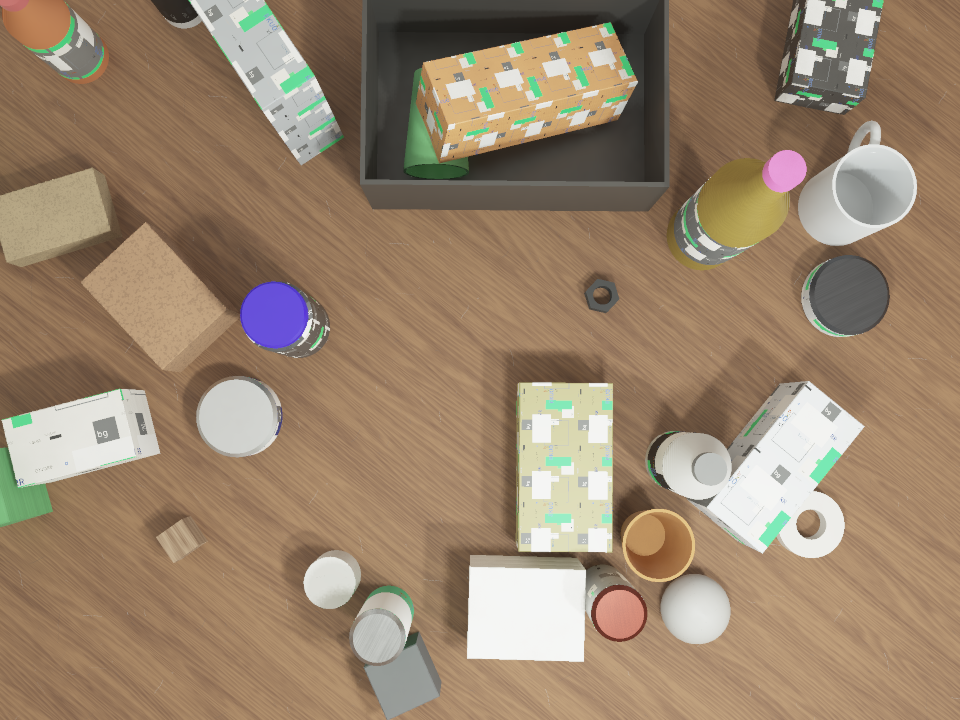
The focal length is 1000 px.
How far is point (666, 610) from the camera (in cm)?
102.2
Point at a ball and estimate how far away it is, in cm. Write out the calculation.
Location: (695, 609)
Opposite edges: (695, 574), (695, 643)
Size in the image = 643 − 574 = 69 px
True size ≈ 6.8 cm
Depth = focal length × true size ÷ size in the image = 1000 × 6.8 ÷ 69 = 98.6 cm
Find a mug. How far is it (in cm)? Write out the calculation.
Location: (860, 191)
Opposite edges: (815, 238), (899, 154)
Size in the image = √((899 − 815)² + (238 − 154)²) = 119 px
True size ≈ 12.0 cm
Depth = focal length × true size ÷ size in the image = 1000 × 12.0 ÷ 119 = 100.8 cm
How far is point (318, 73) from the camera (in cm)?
109.9
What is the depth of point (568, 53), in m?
1.004
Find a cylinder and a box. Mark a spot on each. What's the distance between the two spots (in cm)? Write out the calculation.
Cylinder: pixel (332, 579), depth ≈ 102.1 cm
Box: pixel (779, 462), depth ≈ 98.4 cm
Difference across the image ≈ 46.0 cm
Depth difference = 102.1 − 98.4 = 3.7 cm
Total distance = √(difference across the image² + depth difference²) = √(46.0² + 3.7²) = 46.1 cm
